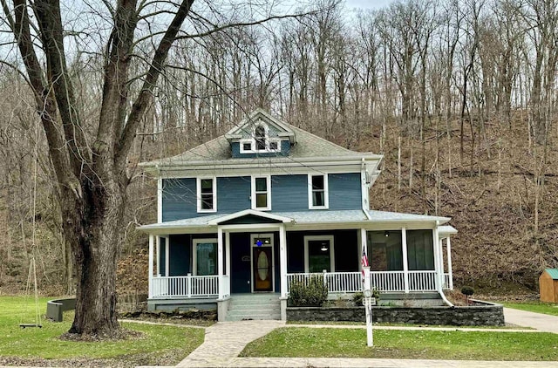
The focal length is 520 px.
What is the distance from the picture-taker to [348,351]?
10461 millimetres

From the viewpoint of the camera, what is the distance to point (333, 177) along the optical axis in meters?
20.2

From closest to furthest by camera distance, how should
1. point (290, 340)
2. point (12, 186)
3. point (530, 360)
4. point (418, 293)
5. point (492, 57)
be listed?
1. point (530, 360)
2. point (290, 340)
3. point (418, 293)
4. point (12, 186)
5. point (492, 57)

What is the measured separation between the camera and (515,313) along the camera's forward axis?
18250 mm

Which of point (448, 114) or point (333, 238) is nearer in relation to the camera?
point (333, 238)

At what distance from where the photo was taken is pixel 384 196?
33.4m

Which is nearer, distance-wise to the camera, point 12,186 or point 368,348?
point 368,348

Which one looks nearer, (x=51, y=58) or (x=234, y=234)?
(x=51, y=58)

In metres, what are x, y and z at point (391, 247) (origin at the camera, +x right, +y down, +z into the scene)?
(4.28, 2.40, 19.75)

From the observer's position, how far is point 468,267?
88.2ft

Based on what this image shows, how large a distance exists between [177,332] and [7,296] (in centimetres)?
1748

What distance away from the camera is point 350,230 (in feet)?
65.1

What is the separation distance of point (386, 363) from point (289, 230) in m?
10.4

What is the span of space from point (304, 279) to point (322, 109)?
21684 millimetres

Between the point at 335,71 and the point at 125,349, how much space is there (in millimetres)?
30490

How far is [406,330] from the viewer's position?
45.3 feet

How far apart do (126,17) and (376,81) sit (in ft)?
101

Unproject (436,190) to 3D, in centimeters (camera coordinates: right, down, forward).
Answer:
(933, 39, 3088)

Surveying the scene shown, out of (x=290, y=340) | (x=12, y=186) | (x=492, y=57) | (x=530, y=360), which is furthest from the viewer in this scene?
(x=492, y=57)

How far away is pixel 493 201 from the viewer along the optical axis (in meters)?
30.7

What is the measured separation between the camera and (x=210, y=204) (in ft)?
67.3

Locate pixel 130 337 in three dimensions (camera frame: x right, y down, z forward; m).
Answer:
(-3.39, 3.48, 11.86)

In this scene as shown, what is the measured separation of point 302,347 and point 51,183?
46.7ft
